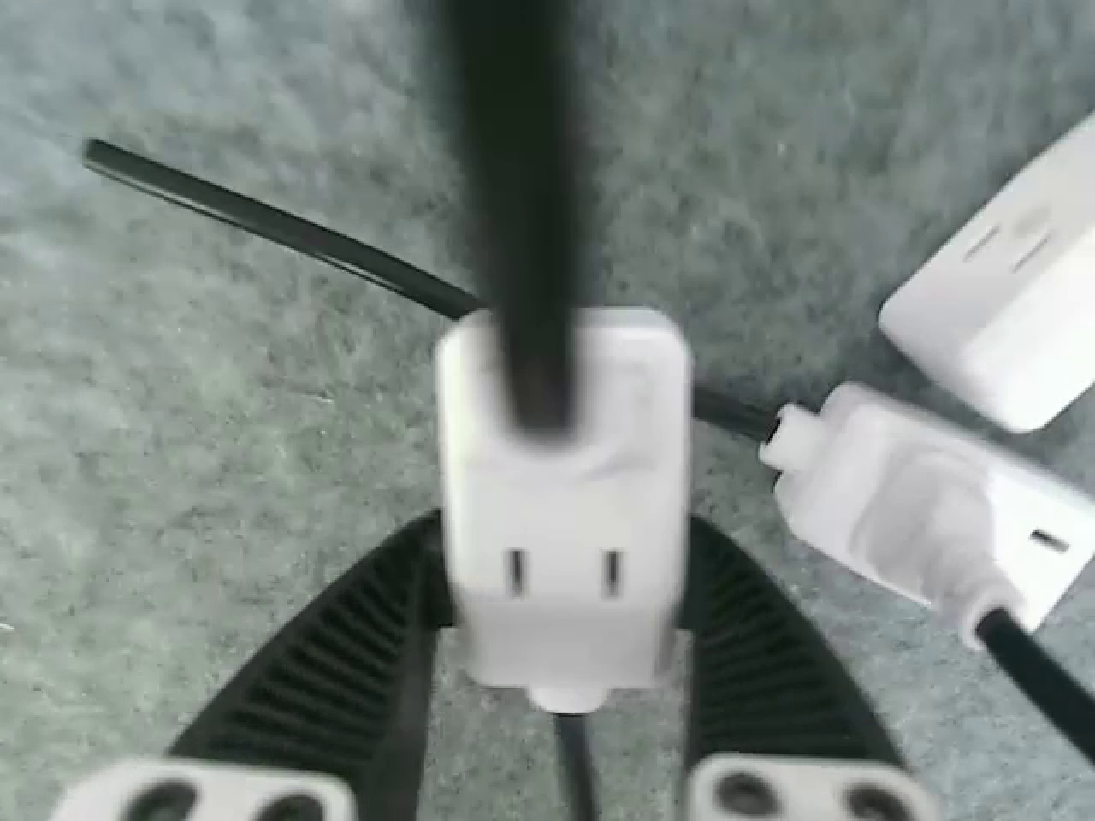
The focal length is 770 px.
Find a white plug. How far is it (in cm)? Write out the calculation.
Location: (914, 503)
Endpoints: (781, 417), (1065, 592)
Size in pixels = sqrt((1065 - 781)^2 + (592 - 417)^2) = 334 px
Physical size: about 5.8 cm
Depth = focal length * physical size / size in pixels = 770 * 5.8 / 334 = 13.4 cm
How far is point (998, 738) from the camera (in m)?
0.174
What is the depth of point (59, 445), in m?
0.150
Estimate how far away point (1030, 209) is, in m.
0.124
